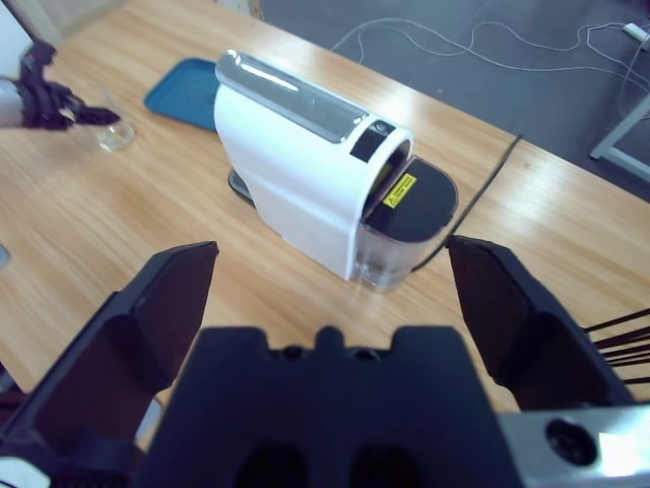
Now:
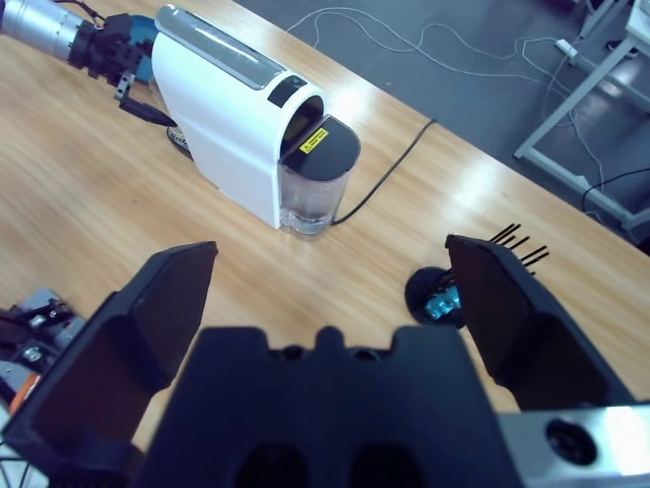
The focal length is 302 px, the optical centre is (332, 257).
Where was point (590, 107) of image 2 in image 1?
out of view
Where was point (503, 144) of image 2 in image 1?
[576, 144]
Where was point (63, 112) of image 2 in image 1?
[124, 163]
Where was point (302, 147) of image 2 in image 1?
[386, 201]
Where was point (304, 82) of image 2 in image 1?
[392, 127]
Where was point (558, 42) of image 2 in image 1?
[626, 26]
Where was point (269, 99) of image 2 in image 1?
[352, 153]
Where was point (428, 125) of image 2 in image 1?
[514, 143]
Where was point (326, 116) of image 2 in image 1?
[411, 158]
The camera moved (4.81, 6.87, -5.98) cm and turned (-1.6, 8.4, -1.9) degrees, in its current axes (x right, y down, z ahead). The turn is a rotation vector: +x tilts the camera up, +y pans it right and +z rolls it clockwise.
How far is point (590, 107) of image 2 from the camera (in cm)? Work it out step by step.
Match in image 1: out of view, so can't triangulate
Estimated depth ≈ 201.2 cm
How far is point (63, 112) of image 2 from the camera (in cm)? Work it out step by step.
Match in image 1: (124, 163)
Lens distortion: too large to triangulate
Estimated depth ≈ 52.9 cm
